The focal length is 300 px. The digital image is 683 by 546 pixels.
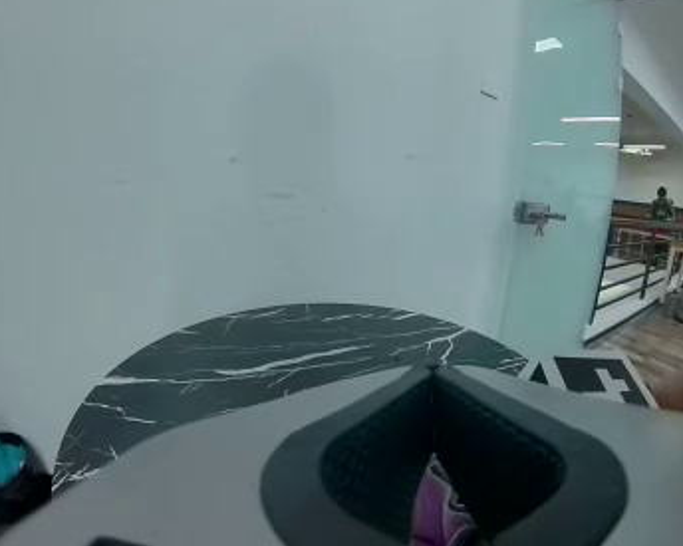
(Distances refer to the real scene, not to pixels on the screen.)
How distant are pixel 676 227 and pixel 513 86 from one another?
11.516 feet

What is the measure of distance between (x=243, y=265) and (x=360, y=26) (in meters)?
0.715

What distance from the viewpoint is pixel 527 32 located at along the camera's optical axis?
2.470 feet

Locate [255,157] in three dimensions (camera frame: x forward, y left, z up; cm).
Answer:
(73.0, 22.4, 27.8)

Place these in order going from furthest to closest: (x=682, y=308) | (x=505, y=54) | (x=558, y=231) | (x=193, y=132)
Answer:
1. (x=682, y=308)
2. (x=558, y=231)
3. (x=505, y=54)
4. (x=193, y=132)

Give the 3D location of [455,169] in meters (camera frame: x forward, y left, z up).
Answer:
(0.868, -0.355, 0.330)

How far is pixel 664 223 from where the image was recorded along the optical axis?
2.208 m

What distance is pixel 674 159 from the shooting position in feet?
7.607

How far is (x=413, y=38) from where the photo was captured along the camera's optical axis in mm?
704

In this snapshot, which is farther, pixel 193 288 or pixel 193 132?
pixel 193 288

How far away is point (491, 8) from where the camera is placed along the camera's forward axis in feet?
2.307

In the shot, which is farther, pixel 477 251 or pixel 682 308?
pixel 682 308

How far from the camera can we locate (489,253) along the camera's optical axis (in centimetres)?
98.8

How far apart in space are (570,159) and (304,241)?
114.2 cm

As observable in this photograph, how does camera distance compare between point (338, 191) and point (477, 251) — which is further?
point (477, 251)

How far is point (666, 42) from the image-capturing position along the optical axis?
3.242 feet

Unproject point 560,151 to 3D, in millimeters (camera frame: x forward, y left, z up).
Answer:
(940, -885, 491)

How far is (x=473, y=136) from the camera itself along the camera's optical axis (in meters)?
0.845

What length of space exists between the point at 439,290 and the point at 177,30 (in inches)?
41.52

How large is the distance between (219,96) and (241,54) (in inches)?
4.59

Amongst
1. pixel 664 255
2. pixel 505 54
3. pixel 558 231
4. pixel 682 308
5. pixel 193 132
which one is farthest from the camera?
pixel 664 255

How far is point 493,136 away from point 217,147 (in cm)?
85.3

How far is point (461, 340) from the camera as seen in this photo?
655 mm
